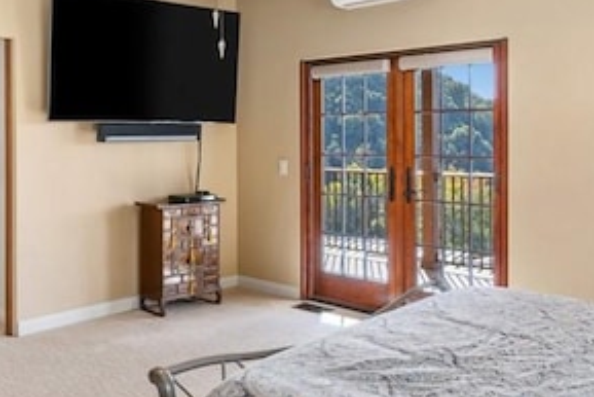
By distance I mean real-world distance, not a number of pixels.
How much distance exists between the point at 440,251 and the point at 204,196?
1897 mm

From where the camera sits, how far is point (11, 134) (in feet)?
14.3

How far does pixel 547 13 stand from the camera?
4.03 metres

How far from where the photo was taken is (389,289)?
16.3ft

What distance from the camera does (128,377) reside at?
145 inches

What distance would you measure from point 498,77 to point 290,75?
1.77 m

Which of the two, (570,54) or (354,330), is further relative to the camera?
(570,54)

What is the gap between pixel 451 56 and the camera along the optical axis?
4489mm

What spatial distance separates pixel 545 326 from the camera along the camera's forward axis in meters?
2.22

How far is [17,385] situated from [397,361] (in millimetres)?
2568

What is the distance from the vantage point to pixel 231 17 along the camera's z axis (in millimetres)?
5455

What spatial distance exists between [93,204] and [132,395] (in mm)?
1858

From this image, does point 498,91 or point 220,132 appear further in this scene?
point 220,132

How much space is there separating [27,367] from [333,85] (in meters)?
3.07

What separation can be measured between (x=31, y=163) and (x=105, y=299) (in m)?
1.20

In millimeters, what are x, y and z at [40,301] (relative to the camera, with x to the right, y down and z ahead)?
(-1836, 730, 4532)

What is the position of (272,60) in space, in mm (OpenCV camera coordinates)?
(-220, -1181, 5522)

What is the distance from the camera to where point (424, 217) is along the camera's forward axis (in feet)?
15.7

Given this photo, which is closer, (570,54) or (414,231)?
(570,54)

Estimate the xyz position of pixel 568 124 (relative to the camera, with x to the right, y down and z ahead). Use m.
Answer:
(1.59, -0.44, 4.00)

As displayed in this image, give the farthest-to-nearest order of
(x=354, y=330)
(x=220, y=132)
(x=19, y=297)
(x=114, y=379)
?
(x=220, y=132), (x=19, y=297), (x=114, y=379), (x=354, y=330)

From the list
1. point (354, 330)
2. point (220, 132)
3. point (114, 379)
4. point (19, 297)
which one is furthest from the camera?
point (220, 132)

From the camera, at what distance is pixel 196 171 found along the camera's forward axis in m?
5.58
